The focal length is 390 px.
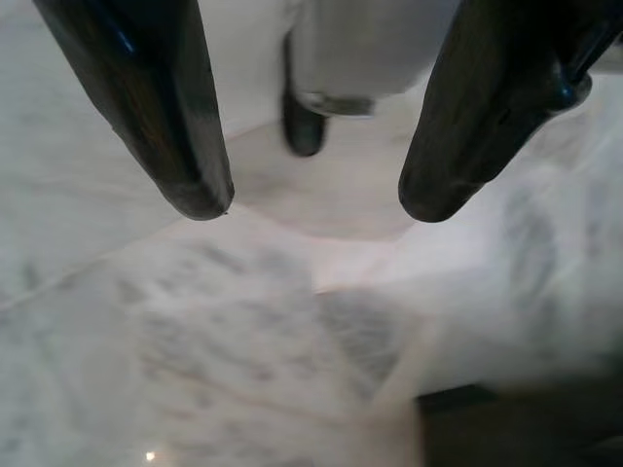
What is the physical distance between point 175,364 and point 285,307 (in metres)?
0.211

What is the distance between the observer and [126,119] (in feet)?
0.197

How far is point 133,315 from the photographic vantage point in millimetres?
626

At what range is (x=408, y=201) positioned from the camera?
0.104 metres

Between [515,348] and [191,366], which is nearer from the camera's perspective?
[191,366]

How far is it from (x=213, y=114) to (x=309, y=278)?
1.800ft

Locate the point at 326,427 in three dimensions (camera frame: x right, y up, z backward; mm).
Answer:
(22, -359, -701)

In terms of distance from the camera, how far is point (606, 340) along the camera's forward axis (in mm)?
783

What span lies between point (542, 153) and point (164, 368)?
730 millimetres

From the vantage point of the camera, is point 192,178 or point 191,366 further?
point 191,366

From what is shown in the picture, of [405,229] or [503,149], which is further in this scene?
[405,229]

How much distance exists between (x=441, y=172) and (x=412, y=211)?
1.00 inches

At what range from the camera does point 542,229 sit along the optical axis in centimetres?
66.2

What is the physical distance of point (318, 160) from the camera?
0.595 metres

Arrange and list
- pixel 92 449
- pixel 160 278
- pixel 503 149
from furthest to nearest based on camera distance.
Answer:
pixel 92 449 > pixel 160 278 > pixel 503 149

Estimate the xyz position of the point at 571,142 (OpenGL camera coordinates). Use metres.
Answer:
(0.430, 0.152, -0.628)

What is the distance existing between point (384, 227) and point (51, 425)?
0.746 m

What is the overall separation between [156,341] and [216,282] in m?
0.147

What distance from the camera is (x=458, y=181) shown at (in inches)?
3.07

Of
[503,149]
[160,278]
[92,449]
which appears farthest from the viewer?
[92,449]

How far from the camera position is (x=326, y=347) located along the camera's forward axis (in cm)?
64.5

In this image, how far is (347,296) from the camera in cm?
63.2

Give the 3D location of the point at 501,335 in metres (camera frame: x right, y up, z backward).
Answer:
(0.368, -0.200, -0.743)
